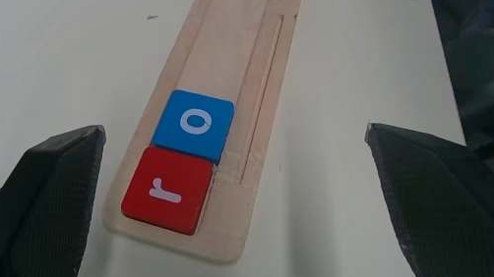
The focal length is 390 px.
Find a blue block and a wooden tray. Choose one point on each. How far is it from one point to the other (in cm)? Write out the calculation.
Blue block: at (196, 121), depth ~ 15.6 cm
Wooden tray: at (232, 44), depth ~ 19.0 cm
Gap in the image plane ~ 4.0 cm
Depth gap = 19.0 - 15.6 = 3.4 cm
Total distance = sqrt(gap in the image plane**2 + depth gap**2) = sqrt(4.0**2 + 3.4**2) = 5.2 cm
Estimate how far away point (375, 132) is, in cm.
9.9
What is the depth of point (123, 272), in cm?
13.3
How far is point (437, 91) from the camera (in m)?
0.172
